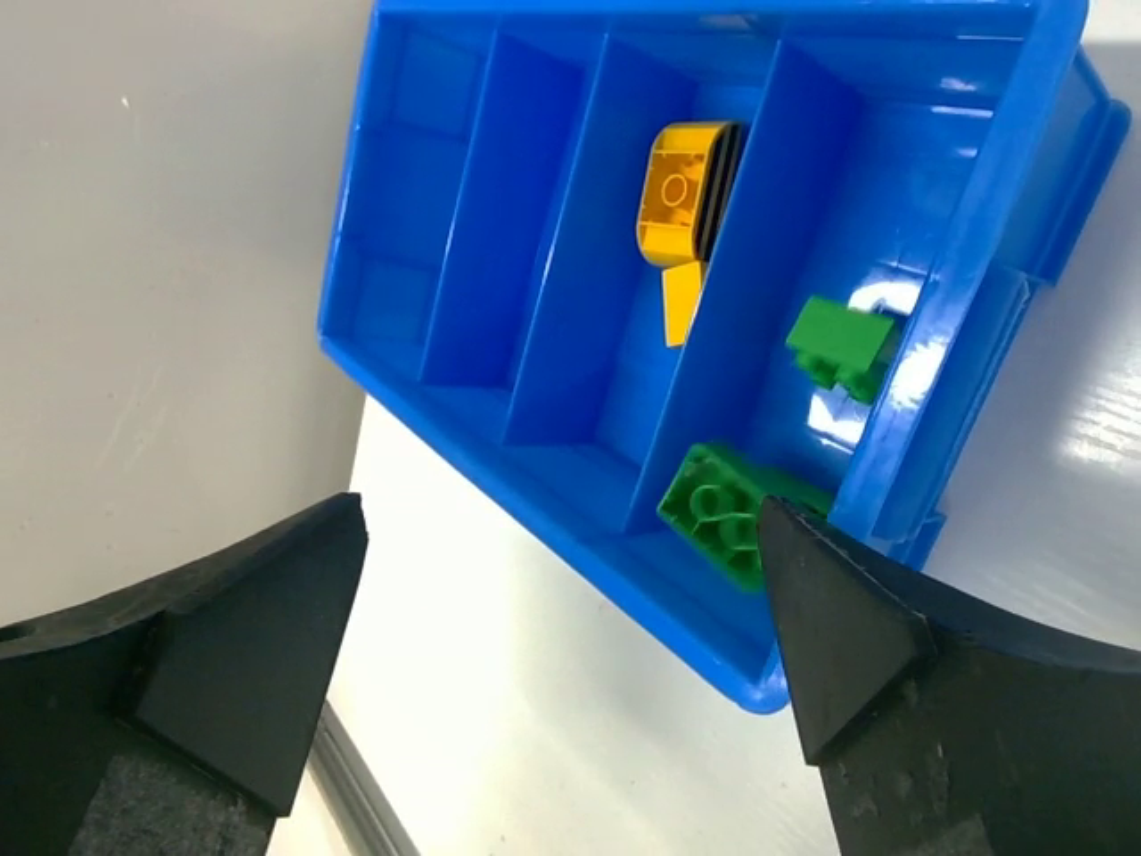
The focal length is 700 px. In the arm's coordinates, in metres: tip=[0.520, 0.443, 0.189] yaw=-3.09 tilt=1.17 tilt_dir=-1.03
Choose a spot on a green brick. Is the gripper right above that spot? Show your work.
Green brick: pixel (710, 503)
Going straight down, the gripper lands at: (887, 499)
Error right in the picture ≈ -0.045 m
Error up in the picture ≈ -0.002 m
Picture right, in the arm's axes = (cos(yaw), sin(yaw)) = (cos(-3.09), sin(-3.09)) = (-0.999, -0.052)
Picture up, in the arm's axes = (-sin(yaw), cos(yaw)) = (0.052, -0.999)
Move = error right × picture right + error up × picture up = -0.045 × (-0.999, -0.052) + (-0.002) × (0.052, -0.999) = (0.045, 0.004) m
New position = tip + move = (0.520, 0.443) + (0.045, 0.004) = (0.565, 0.447) m
Length of the move = √(0.045² + 0.004²) = 0.045 m
Lined up (within 0.02 m)? 0.045 ≥ 0.02, so no
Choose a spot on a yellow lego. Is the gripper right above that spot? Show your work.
Yellow lego: pixel (683, 280)
Going straight down, the gripper lands at: (887, 499)
Error right in the picture ≈ -0.061 m
Error up in the picture ≈ 0.085 m
Picture right, in the arm's axes = (cos(yaw), sin(yaw)) = (cos(-3.09), sin(-3.09)) = (-0.999, -0.052)
Picture up, in the arm's axes = (-sin(yaw), cos(yaw)) = (0.052, -0.999)
Move = error right × picture right + error up × picture up = -0.061 × (-0.999, -0.052) + 0.085 × (0.052, -0.999) = (0.065, -0.082) m
New position = tip + move = (0.520, 0.443) + (0.065, -0.082) = (0.585, 0.361) m
Length of the move = √(0.065² + (-0.082)²) = 0.105 m
Lined up (within 0.02 m)? 0.105 ≥ 0.02, so no
